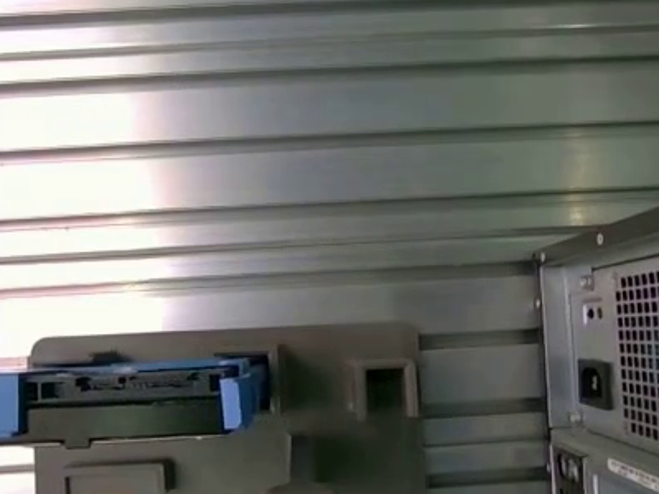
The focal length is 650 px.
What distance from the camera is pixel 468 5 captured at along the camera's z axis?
1.308 feet

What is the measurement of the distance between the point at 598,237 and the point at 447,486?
0.543 ft

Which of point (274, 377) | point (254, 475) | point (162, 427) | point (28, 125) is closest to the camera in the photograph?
point (162, 427)

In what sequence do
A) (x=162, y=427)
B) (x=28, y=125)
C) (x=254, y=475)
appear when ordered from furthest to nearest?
1. (x=28, y=125)
2. (x=254, y=475)
3. (x=162, y=427)

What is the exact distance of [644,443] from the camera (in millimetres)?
285

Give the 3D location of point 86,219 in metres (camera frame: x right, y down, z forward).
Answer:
(-0.140, -0.015, 0.375)

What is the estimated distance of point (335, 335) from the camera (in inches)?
14.39

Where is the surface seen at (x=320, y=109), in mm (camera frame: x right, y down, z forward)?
(-5, -79, 387)

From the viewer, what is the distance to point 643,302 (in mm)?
287

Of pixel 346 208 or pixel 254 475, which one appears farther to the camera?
pixel 346 208

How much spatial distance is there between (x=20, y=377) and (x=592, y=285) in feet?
0.885

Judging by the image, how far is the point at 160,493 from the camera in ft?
1.109

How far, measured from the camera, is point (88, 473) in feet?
1.118

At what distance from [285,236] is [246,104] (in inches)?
3.15

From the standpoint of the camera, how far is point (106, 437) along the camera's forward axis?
0.688ft

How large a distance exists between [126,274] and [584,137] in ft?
0.914

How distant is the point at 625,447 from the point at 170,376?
214 mm

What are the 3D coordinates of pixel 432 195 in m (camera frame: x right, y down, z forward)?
(0.060, -0.029, 0.384)

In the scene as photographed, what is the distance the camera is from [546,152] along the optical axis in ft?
1.280

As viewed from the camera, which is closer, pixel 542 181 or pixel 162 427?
pixel 162 427

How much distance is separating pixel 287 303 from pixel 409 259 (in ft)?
0.245

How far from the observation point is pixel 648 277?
28.2 cm
